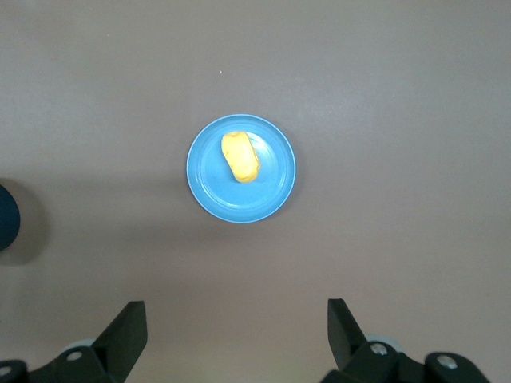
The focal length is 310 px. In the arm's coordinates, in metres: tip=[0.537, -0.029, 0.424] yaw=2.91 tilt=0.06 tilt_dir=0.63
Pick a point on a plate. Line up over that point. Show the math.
Plate: pixel (271, 191)
Spot straight below the gripper: (257, 188)
Gap right in the picture ≈ 0.026 m
Gap up in the picture ≈ -0.006 m
Picture right, in the arm's axes = (cos(yaw), sin(yaw)) = (cos(2.91), sin(2.91)) = (-0.973, 0.230)
Picture up, in the arm's axes = (-sin(yaw), cos(yaw)) = (-0.230, -0.973)
Move = gap right × picture right + gap up × picture up = 0.026 × (-0.973, 0.230) + (-0.006) × (-0.230, -0.973) = (-0.024, 0.012) m
Goal = tip + move = (0.537, -0.029) + (-0.024, 0.012) = (0.513, -0.017) m
Length of the move = √((-0.024)² + 0.012²) = 0.027 m
Lined up before moving (within 0.02 m)? 0.027 ≥ 0.02, so no
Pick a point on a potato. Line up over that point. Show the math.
Potato: pixel (239, 155)
Spot straight below the gripper: (257, 188)
Gap right in the picture ≈ -0.028 m
Gap up in the picture ≈ 0.063 m
Picture right, in the arm's axes = (cos(yaw), sin(yaw)) = (cos(2.91), sin(2.91)) = (-0.973, 0.230)
Picture up, in the arm's axes = (-sin(yaw), cos(yaw)) = (-0.230, -0.973)
Move = gap right × picture right + gap up × picture up = -0.028 × (-0.973, 0.230) + 0.063 × (-0.230, -0.973) = (0.013, -0.068) m
Goal = tip + move = (0.537, -0.029) + (0.013, -0.068) = (0.550, -0.097) m
Length of the move = √(0.013² + (-0.068)²) = 0.069 m
Lined up before moving (within 0.02 m)? 0.069 ≥ 0.02, so no
